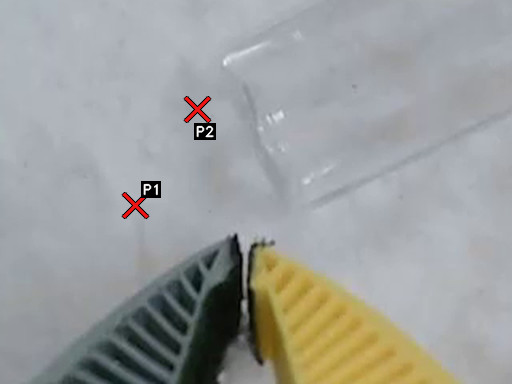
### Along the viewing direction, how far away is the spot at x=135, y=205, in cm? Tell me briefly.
Looking through the camera, the spot at x=135, y=205 is about 18.6 cm away.

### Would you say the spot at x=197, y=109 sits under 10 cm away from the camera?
No

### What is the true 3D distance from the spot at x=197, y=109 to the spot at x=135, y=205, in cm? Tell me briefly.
Straight-line distance, the spot at x=197, y=109 to the spot at x=135, y=205: 2.9 cm.

